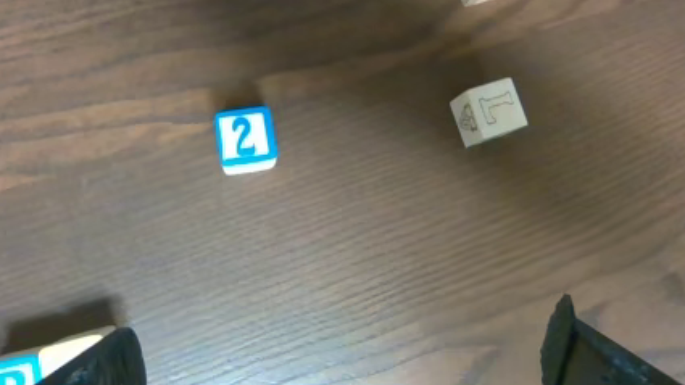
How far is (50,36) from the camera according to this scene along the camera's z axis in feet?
0.961

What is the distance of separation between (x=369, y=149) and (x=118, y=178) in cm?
14.6

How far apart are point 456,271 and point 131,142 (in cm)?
20.5

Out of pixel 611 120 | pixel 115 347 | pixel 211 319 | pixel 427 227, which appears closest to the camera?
pixel 115 347

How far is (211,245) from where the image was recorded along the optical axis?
297mm

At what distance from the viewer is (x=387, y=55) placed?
32.7 cm

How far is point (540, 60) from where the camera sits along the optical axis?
1.134ft

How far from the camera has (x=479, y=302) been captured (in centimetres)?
32.0

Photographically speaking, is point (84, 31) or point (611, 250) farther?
point (611, 250)

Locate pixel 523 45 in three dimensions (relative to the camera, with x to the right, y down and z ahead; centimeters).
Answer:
(11.9, -9.7, 34.4)

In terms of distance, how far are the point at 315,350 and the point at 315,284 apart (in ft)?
0.122

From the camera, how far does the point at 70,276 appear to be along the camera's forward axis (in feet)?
0.924

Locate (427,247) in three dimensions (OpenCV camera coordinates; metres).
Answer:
(0.052, 0.033, 0.318)

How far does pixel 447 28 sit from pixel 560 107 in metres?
0.091

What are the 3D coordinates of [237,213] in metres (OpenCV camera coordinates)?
(-0.060, 0.012, 0.301)

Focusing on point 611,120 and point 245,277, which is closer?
point 245,277

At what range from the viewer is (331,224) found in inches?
12.19

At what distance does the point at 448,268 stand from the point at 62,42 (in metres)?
0.261

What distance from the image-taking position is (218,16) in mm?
311

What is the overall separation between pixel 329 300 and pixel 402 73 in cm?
14.6

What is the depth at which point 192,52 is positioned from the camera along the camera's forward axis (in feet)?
1.004

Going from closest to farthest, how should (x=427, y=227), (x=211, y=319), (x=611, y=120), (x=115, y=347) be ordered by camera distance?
1. (x=115, y=347)
2. (x=211, y=319)
3. (x=427, y=227)
4. (x=611, y=120)

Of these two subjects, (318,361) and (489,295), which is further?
(489,295)
